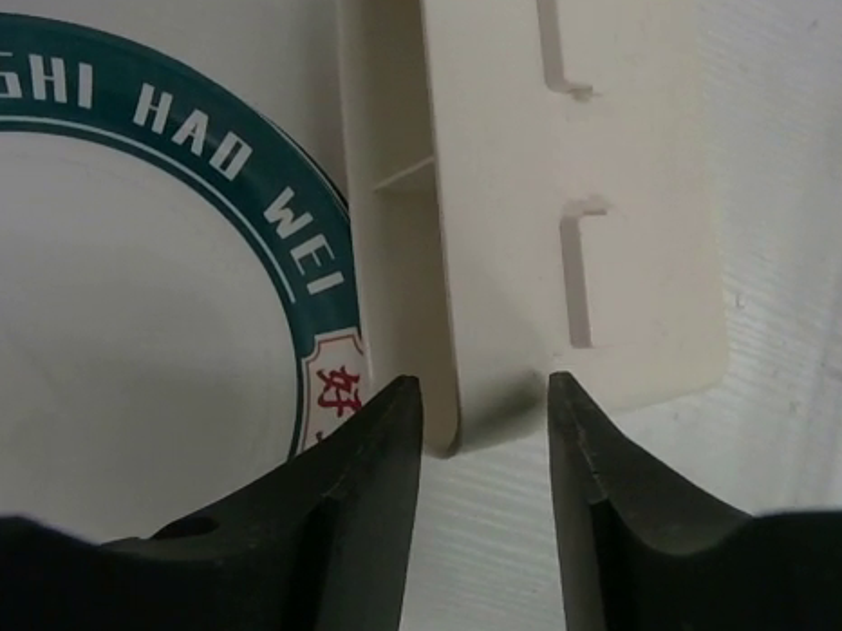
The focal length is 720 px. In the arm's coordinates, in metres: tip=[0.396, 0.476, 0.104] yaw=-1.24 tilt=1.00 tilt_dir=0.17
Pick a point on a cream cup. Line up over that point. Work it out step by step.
Cream cup: at (524, 165)
Where the gripper would land: (484, 388)
Error right in the picture ~ 0.009 m
Error up in the picture ~ 0.048 m
Picture right, in the arm's axes = (cos(yaw), sin(yaw)) = (cos(-1.24), sin(-1.24)) = (0.325, -0.946)
Picture up, in the arm's axes = (-sin(yaw), cos(yaw)) = (0.946, 0.325)
Move = error right * picture right + error up * picture up = 0.009 * (0.325, -0.946) + 0.048 * (0.946, 0.325) = (0.048, 0.007) m
Goal = tip + move = (0.396, 0.476) + (0.048, 0.007) = (0.444, 0.483) m
Distance to move = sqrt(0.048**2 + 0.007**2) = 0.049 m
Lined up before the move (within 0.02 m)? 0.049 >= 0.02, so no
